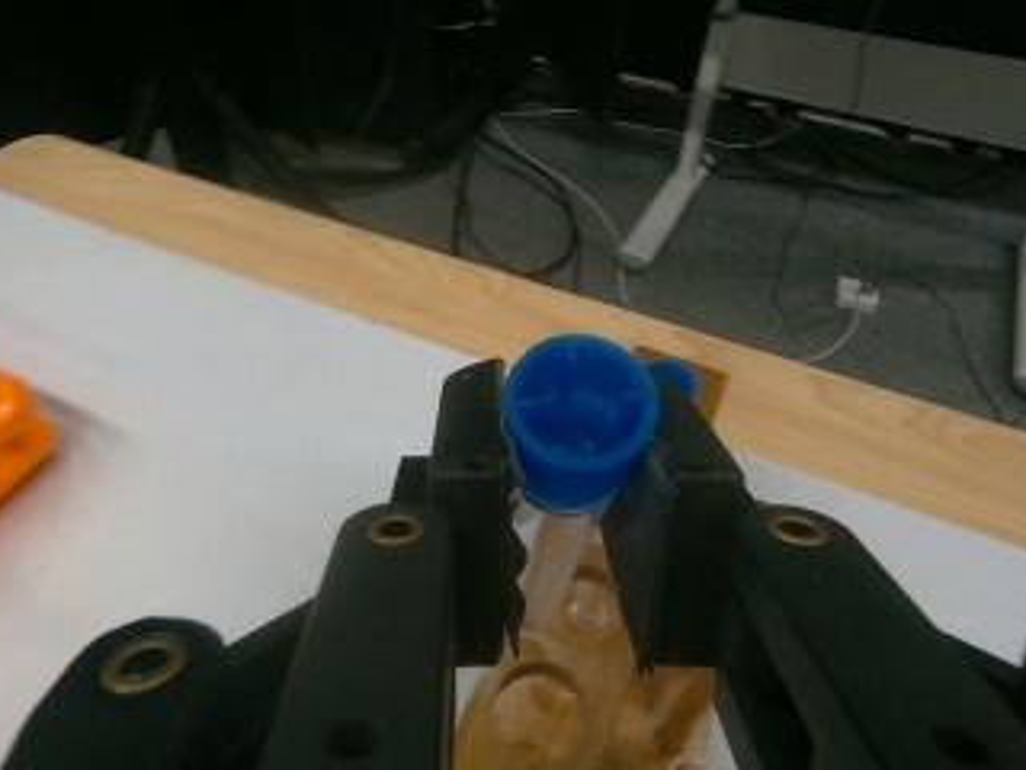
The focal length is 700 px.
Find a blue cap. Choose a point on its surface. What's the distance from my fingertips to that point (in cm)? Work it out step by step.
Where the fingertips would meet: at (541, 437), depth ~ 11.2 cm
Blue cap: at (578, 383), depth ~ 8.8 cm
Forward = object depth - fingertip depth = 8.8 - 11.2 = -2.4 cm
Right of the fingertips ~ 0.3 cm
Down from the fingertips ~ -0.9 cm
Total distance = sqrt(forward**2 + right**2 + down**2) = sqrt((-2.4)**2 + 0.3**2 + (-0.9)**2) = 2.6 cm
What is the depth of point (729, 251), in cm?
148.4
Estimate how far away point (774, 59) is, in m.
1.390
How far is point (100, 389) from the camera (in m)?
0.353
